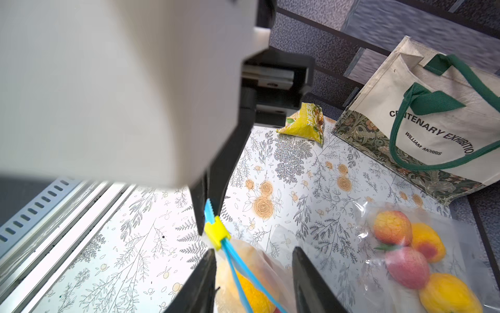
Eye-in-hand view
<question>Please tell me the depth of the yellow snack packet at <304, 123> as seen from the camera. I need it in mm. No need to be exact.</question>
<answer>460</answer>
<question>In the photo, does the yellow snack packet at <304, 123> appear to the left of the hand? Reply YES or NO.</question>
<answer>NO</answer>
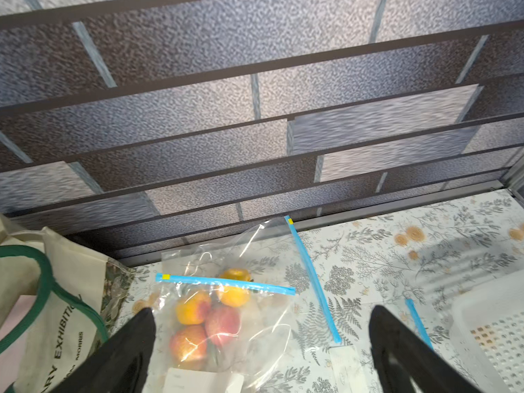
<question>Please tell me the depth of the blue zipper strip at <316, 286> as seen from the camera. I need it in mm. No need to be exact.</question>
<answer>490</answer>
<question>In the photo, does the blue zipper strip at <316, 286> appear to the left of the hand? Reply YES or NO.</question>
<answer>NO</answer>
